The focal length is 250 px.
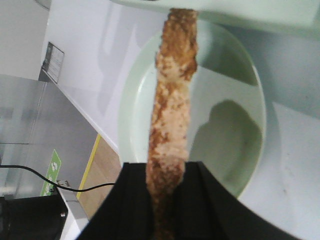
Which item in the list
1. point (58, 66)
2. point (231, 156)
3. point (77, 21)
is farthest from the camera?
point (58, 66)

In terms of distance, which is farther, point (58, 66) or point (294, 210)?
point (58, 66)

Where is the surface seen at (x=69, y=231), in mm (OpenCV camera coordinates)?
(-153, 203, 429)

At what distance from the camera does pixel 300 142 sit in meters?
0.167

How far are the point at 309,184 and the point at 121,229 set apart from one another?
5.45 inches

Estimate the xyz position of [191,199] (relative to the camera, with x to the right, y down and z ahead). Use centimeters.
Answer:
(1.2, 3.1, 8.9)

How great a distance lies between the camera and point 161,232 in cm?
9.5

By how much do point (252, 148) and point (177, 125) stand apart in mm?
108

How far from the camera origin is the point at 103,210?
0.280ft

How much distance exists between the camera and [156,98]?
3.61 inches

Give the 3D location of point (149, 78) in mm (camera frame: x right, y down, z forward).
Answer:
(-10, -41, 283)

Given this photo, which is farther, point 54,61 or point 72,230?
point 54,61

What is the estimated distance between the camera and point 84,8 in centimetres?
45.9

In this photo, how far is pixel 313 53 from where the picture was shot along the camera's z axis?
0.165 meters

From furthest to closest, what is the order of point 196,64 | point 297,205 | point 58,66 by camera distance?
1. point 58,66
2. point 297,205
3. point 196,64

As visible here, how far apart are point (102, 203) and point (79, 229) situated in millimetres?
372

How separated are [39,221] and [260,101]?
40.6 centimetres

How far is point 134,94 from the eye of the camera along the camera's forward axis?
0.978 ft

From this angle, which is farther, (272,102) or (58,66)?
(58,66)

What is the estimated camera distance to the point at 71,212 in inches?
16.97

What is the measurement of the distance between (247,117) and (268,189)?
5.4 cm

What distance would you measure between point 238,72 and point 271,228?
0.143 meters

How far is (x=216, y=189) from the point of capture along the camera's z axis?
91mm
